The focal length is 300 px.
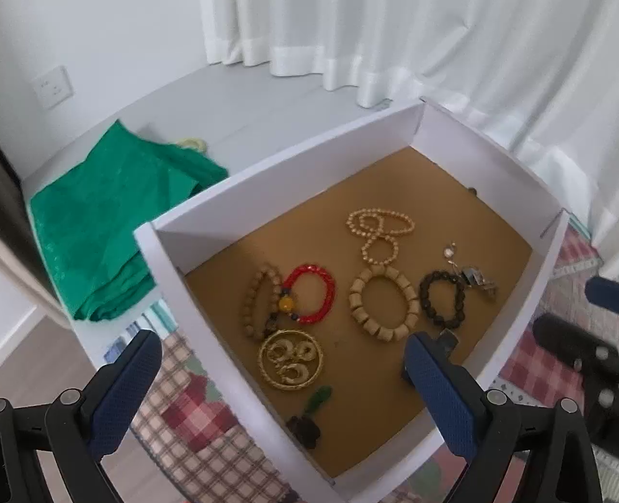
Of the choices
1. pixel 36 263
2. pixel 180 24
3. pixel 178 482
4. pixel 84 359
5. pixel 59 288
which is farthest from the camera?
pixel 84 359

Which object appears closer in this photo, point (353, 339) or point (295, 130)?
point (353, 339)

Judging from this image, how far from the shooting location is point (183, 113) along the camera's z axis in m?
0.568

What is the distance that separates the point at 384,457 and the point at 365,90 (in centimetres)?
62.5

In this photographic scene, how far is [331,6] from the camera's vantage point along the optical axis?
0.461 metres

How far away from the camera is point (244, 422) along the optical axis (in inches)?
6.67

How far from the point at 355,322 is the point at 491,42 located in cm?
51.6

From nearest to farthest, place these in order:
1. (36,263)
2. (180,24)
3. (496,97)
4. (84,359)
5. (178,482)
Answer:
(178,482) < (496,97) < (36,263) < (180,24) < (84,359)

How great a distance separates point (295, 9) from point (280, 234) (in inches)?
21.62

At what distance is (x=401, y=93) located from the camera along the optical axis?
52.9 centimetres

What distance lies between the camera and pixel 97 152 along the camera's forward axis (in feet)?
1.378

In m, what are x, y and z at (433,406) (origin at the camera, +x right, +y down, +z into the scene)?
(0.042, 0.051, 0.083)

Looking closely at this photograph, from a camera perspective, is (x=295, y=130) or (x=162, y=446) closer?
(x=162, y=446)

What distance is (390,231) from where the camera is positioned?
0.381 m

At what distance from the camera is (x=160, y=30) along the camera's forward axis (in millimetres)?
543

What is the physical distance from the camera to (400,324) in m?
0.312

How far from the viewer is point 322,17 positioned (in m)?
0.509

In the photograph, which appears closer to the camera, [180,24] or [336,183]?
[336,183]

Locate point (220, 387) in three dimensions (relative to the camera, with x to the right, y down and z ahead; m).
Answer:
(-0.059, 0.093, 0.181)

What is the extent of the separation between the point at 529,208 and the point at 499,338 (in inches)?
10.16

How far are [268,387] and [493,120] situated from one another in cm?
59.0

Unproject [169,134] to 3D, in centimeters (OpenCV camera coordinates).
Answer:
(-27.8, -23.7, 52.0)

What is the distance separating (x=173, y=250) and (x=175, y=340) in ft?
0.319
